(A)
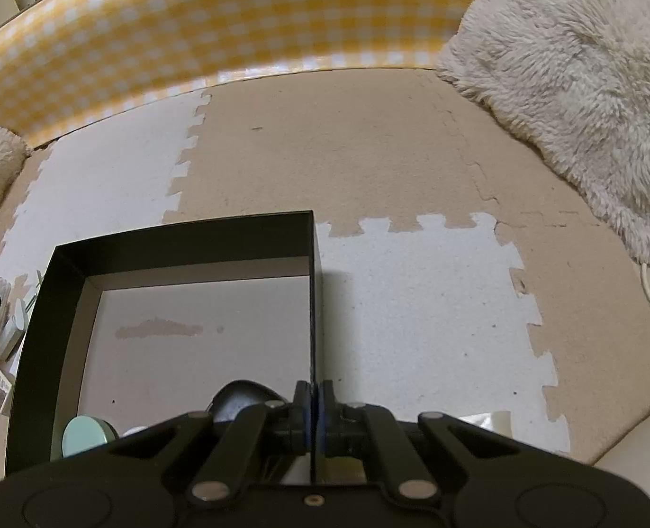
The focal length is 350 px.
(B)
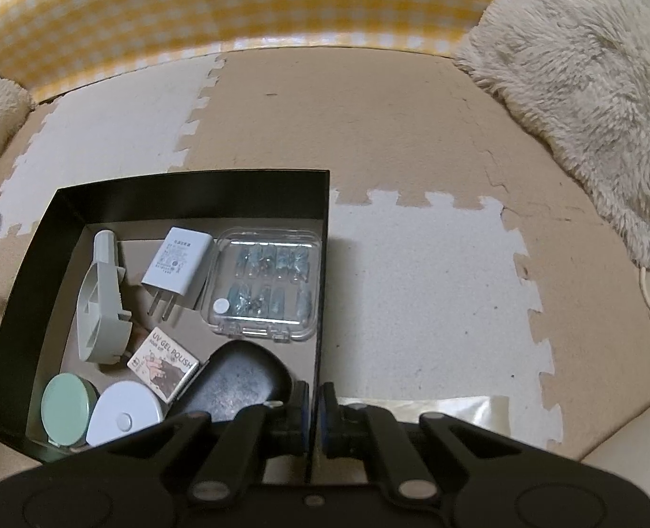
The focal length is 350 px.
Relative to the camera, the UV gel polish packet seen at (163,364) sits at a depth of 18 cm.
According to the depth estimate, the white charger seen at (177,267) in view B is 21 cm from the camera.
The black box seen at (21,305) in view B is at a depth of 16 cm.
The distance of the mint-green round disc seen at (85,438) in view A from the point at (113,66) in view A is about 46 cm.
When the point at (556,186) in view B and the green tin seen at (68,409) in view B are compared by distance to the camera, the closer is the green tin seen at (68,409) in view B.
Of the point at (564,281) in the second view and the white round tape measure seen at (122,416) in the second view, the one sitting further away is the point at (564,281) in the second view.
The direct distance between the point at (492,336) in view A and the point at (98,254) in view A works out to 29 cm.
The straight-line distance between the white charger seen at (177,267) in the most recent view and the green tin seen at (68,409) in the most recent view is 12 cm.
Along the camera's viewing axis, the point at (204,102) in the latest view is 35 cm out.
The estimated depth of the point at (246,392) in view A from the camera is 17 cm.
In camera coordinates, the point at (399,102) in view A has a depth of 38 cm.
